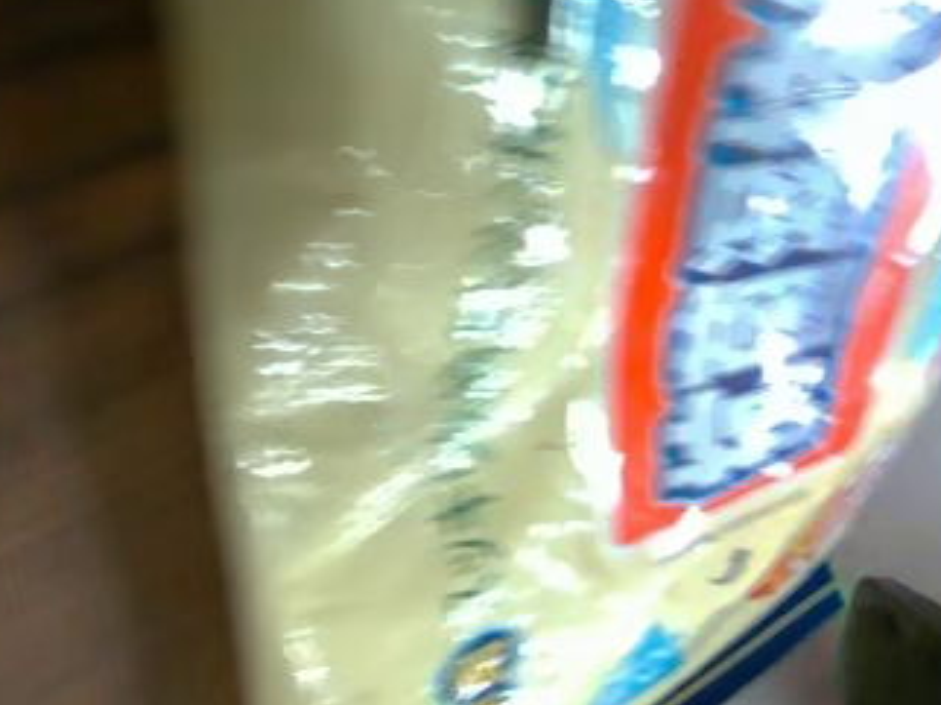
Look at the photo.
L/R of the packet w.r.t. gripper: right
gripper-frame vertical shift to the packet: up by 0.043 m
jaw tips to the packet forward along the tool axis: 0.022 m
